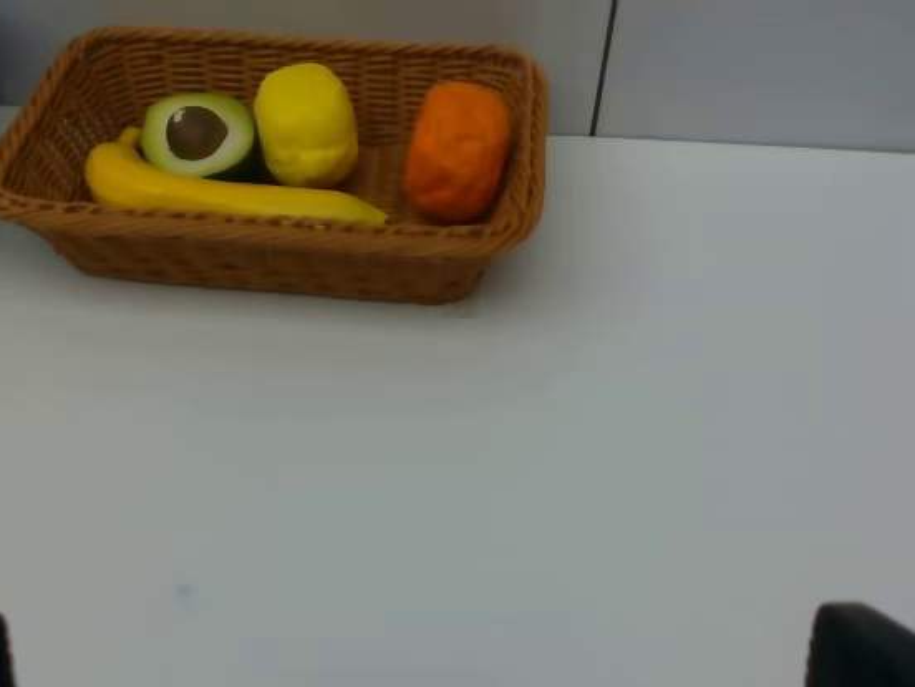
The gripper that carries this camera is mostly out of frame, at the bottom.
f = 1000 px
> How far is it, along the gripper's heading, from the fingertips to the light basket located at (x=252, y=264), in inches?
17 in forward.
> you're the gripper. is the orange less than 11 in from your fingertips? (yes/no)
No.
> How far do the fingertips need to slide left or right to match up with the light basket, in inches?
3 in left to line up with the light basket.
